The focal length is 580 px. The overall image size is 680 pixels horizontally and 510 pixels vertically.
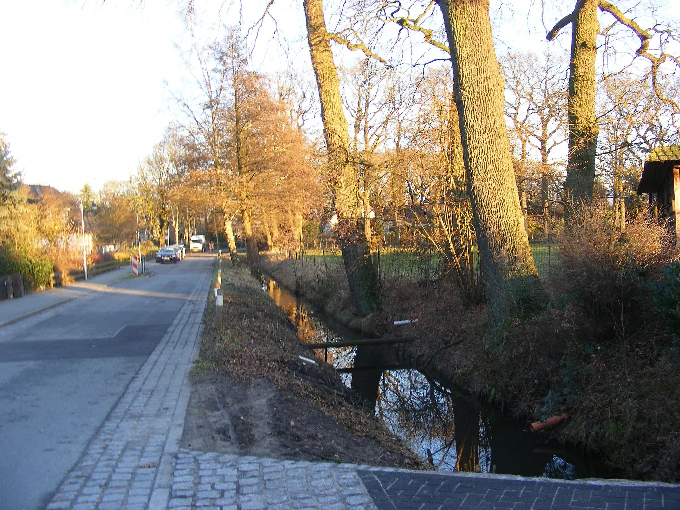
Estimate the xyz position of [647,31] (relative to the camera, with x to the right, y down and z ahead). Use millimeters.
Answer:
(6172, -4480, 11664)

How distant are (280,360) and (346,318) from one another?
8.17m

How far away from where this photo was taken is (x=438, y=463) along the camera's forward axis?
24.5 ft

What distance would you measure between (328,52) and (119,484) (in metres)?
12.5

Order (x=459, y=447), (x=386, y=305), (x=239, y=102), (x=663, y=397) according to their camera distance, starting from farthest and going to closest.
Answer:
(x=239, y=102)
(x=386, y=305)
(x=459, y=447)
(x=663, y=397)

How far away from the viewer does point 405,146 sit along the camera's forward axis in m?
12.8

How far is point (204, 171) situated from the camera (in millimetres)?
31328

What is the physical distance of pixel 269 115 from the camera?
3067 cm

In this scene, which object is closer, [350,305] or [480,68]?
[480,68]

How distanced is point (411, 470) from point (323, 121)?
1129 centimetres

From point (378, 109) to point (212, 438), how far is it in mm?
11153

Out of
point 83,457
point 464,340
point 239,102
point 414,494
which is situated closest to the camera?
point 414,494

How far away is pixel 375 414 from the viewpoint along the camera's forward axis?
9.30 meters

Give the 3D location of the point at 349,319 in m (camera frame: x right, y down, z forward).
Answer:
(0.28, 1.91, 17.09)

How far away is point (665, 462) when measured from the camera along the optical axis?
18.7 ft

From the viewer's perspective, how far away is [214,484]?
4477 mm

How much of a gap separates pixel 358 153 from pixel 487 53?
188 inches

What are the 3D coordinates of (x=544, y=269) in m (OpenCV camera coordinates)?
(3.78, 0.27, 10.73)

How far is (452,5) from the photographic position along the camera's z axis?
9711mm

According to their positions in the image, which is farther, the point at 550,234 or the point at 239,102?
the point at 239,102

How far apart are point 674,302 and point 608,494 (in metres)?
2.60

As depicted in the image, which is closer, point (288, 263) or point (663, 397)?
point (663, 397)

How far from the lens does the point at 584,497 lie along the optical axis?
4.28m
